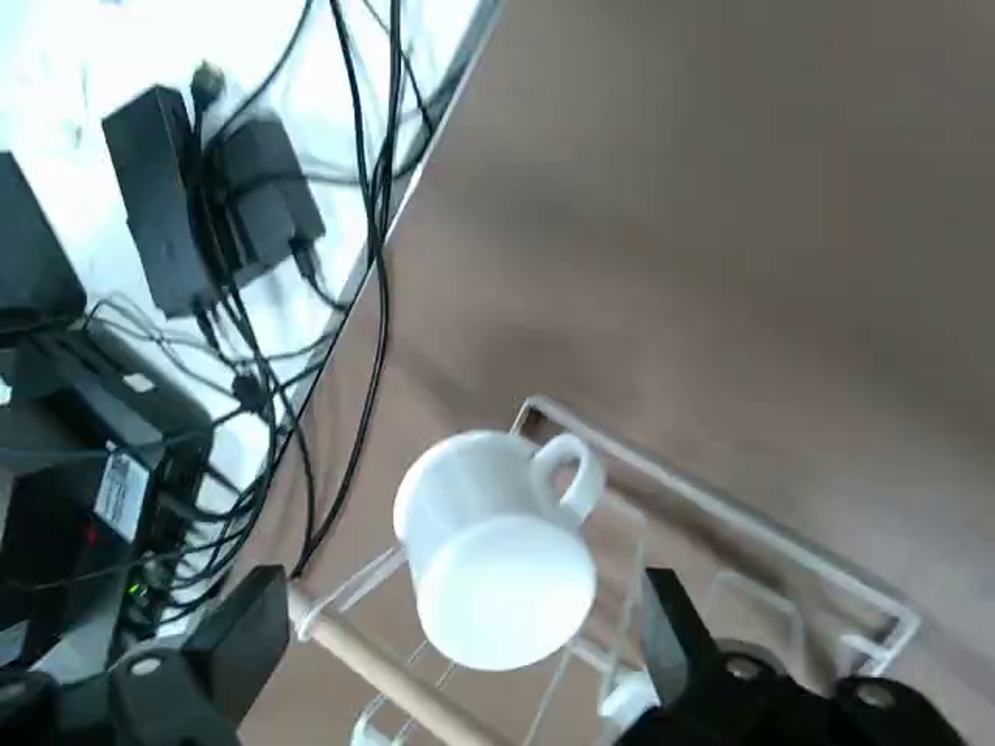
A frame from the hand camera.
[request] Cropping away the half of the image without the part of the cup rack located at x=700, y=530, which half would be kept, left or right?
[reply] right
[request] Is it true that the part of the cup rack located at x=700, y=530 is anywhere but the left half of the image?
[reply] yes
